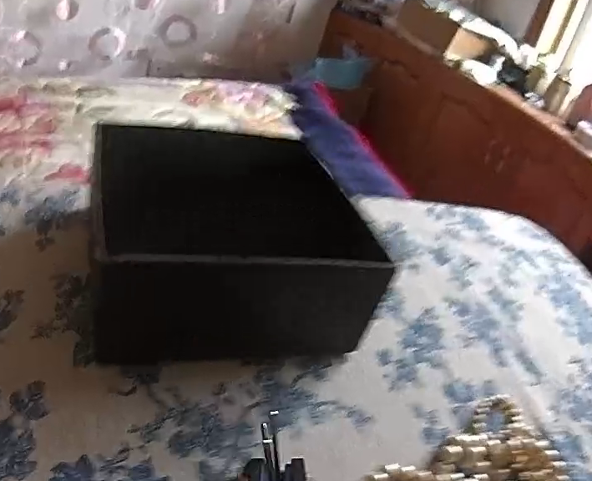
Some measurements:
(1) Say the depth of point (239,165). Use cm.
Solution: About 30.5 cm
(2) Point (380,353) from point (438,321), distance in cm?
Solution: About 6.0 cm
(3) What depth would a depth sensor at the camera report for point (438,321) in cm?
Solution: About 30.2 cm
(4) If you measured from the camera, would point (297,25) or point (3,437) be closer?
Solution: Point (3,437)
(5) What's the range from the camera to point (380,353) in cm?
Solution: About 26.1 cm
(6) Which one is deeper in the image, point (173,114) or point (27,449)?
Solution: Point (173,114)
